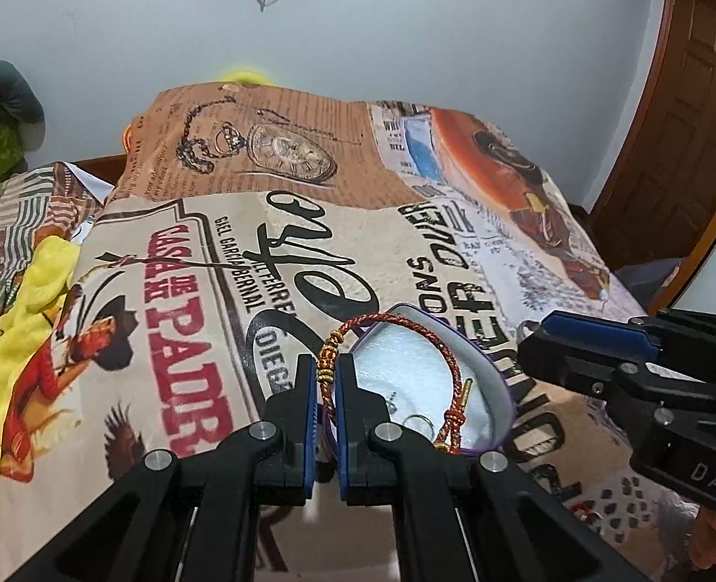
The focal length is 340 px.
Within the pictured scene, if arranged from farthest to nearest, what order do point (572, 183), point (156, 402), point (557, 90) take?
point (572, 183), point (557, 90), point (156, 402)

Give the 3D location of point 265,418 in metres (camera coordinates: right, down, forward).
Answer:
(-0.025, 0.036, 0.088)

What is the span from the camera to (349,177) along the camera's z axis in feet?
1.487

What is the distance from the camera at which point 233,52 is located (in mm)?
927

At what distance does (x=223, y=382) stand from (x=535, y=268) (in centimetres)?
31.9

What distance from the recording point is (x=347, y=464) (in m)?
0.073

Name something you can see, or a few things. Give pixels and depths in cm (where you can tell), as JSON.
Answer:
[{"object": "bedspread", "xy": [195, 266], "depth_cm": 23.2}, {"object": "red braided bracelet", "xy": [415, 355]}]

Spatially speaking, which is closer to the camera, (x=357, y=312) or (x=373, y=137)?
(x=357, y=312)

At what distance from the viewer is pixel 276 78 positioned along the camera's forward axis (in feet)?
3.442

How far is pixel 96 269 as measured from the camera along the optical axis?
21.0 cm

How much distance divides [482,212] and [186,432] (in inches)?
15.86

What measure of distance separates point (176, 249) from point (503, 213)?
479 millimetres

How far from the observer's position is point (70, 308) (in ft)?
0.588

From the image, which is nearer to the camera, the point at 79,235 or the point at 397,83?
the point at 79,235

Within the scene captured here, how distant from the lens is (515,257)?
0.315 metres

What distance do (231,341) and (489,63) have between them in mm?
1522

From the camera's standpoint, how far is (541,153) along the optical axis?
5.074 feet

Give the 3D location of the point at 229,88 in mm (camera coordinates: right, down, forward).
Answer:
(-219, -358, 490)
